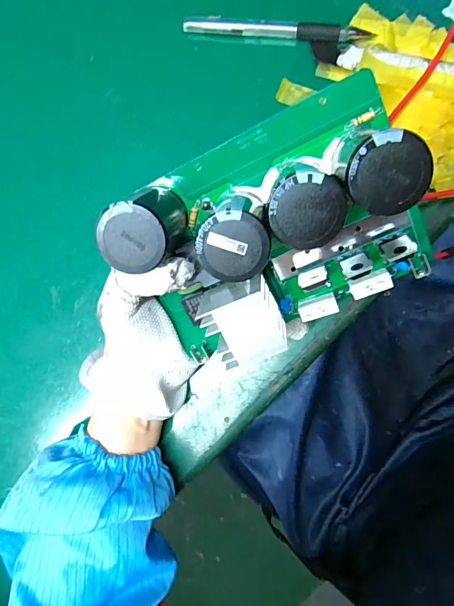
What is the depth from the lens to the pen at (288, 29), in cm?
29.3
